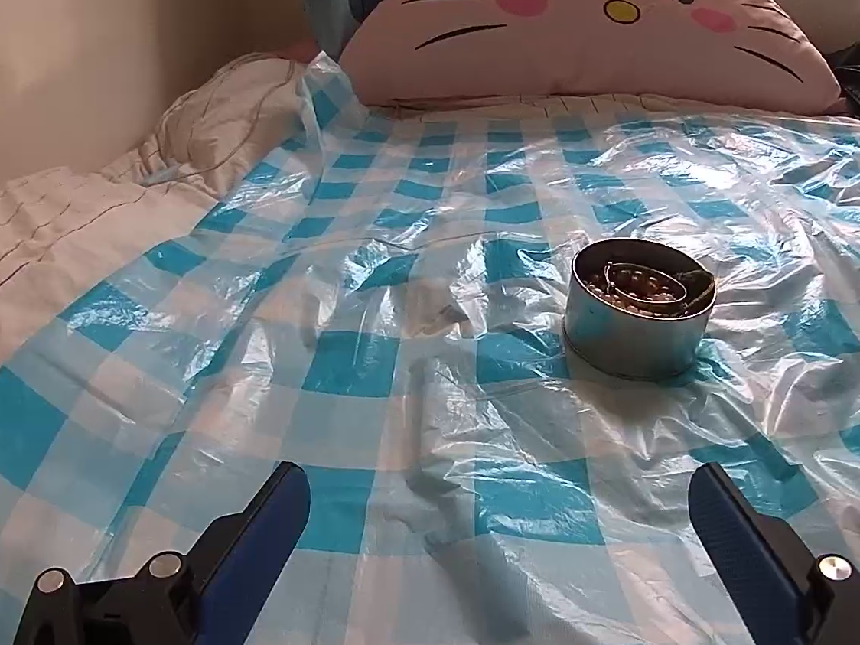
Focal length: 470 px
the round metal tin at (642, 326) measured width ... 8.8 centimetres
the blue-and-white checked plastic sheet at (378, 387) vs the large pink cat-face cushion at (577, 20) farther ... the large pink cat-face cushion
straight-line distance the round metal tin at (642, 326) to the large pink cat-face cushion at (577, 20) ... 78.0 centimetres
